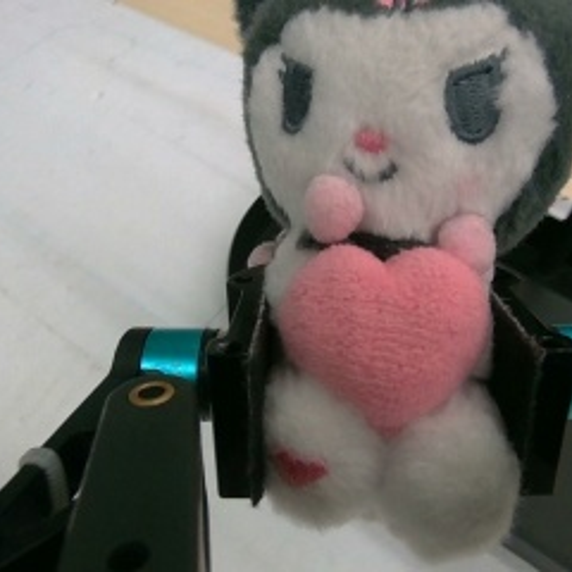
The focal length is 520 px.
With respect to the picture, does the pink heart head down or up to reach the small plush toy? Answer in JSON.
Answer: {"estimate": "up"}
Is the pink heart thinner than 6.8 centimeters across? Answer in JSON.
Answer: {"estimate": true}
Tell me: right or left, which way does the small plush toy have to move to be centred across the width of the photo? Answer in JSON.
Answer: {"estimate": "left"}
